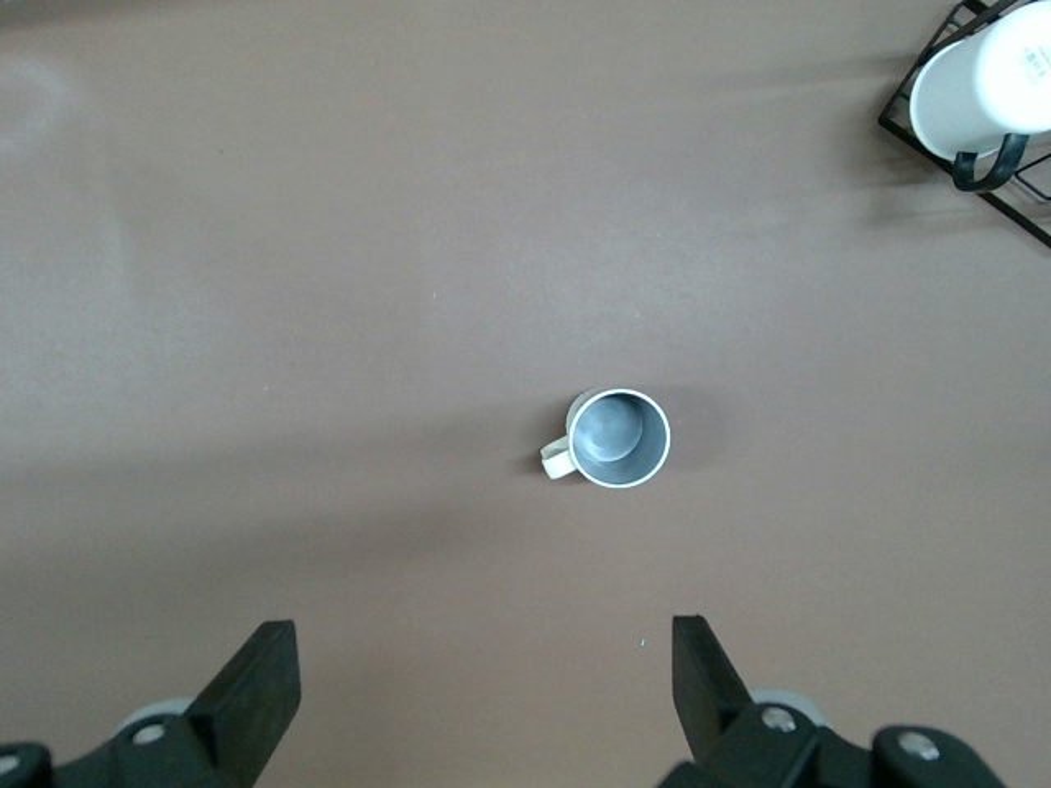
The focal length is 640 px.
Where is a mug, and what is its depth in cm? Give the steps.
Location: (979, 99)
Endpoints: (980, 32), (980, 191)
Size in pixels = 191 - 32 = 159 px
Physical size: about 11.5 cm
Distance = focal length * physical size / size in pixels = 640 * 11.5 / 159 = 46.3 cm
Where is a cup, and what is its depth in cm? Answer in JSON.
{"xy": [618, 434], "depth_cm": 61.5}
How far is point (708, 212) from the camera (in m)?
0.599
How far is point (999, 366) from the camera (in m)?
0.610
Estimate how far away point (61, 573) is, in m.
0.635
